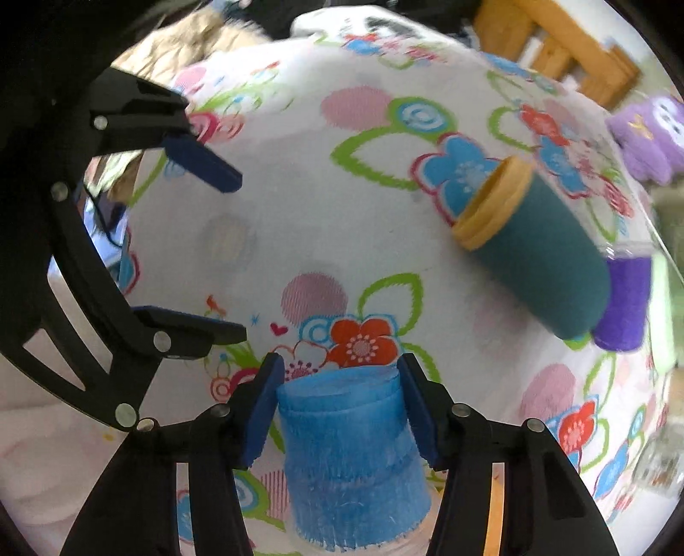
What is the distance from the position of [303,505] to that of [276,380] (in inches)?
2.15

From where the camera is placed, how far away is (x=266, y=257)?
155mm

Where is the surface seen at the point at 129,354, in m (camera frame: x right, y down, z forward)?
(-0.066, 0.019, 0.061)

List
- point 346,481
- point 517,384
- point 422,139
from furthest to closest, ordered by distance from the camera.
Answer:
1. point 422,139
2. point 517,384
3. point 346,481

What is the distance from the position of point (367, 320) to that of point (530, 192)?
11.4 cm

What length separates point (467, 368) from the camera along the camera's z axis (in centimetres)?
14.3

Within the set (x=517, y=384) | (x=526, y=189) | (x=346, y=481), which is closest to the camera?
(x=346, y=481)

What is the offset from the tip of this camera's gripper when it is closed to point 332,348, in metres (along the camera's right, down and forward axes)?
(-0.005, -0.005, 0.017)

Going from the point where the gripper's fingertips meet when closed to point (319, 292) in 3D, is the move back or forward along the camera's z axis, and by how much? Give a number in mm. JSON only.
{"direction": "forward", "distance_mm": 22}

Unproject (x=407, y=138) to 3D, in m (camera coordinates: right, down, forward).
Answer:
(0.049, -0.113, 0.165)

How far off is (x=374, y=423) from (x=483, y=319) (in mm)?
105

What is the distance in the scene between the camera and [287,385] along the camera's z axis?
0.335ft

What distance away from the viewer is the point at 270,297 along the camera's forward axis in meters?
0.151

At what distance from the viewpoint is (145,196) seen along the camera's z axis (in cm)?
16.5

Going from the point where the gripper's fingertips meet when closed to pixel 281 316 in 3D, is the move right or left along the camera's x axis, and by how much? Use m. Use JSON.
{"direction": "left", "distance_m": 0.035}

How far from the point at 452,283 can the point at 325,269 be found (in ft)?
0.254

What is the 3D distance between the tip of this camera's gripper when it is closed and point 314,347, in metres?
0.024

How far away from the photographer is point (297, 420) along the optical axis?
0.084 meters

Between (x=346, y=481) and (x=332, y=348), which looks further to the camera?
(x=332, y=348)

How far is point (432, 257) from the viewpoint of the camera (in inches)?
6.00

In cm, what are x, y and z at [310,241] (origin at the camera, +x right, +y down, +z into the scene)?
(-1.8, -3.1, 15.5)

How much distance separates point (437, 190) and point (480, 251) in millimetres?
58

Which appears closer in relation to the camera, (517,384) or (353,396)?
(353,396)

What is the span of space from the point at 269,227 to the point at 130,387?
123 millimetres

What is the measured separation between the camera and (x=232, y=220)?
15.9 cm

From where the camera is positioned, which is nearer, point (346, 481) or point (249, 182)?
point (346, 481)

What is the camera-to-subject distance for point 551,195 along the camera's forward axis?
0.101 metres
